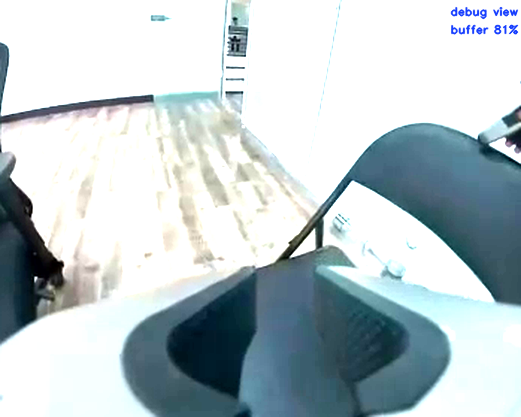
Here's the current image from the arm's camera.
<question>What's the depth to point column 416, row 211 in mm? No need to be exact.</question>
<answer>365</answer>
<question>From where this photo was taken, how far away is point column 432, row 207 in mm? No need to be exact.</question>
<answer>338</answer>
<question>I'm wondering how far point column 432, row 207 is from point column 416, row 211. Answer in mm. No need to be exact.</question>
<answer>33</answer>
